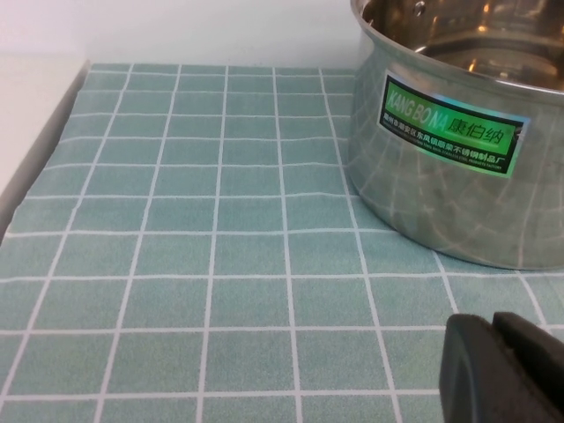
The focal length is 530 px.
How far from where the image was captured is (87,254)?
0.351m

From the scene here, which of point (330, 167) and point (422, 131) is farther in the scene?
point (330, 167)

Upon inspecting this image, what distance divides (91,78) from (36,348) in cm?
34.8

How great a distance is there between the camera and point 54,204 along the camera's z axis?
1.279 ft

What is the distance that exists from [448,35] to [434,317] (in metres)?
0.273

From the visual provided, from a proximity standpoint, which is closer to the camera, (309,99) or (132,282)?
(132,282)

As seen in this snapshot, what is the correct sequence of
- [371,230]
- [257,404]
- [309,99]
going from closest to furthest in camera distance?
[257,404], [371,230], [309,99]

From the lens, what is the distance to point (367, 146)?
1.219ft

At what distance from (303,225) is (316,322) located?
0.090m

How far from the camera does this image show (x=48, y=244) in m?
0.356

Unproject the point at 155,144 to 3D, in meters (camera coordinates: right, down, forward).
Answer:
(-0.107, -0.064, 0.462)

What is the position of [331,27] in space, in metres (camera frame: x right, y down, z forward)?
(0.057, -0.209, 0.583)

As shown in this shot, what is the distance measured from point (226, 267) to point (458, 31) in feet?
0.988

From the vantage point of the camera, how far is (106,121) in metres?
0.490

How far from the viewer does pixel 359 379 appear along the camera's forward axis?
0.284 meters

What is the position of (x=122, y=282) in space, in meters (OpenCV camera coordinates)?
(-0.098, 0.040, 0.332)

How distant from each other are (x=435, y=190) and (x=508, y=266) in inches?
2.85

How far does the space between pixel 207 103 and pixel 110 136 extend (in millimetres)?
105

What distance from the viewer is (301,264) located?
352 millimetres

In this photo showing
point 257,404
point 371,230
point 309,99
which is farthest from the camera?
point 309,99

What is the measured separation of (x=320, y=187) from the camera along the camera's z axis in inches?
16.65

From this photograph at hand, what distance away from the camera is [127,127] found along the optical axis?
483mm

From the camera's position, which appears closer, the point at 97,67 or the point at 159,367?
the point at 159,367
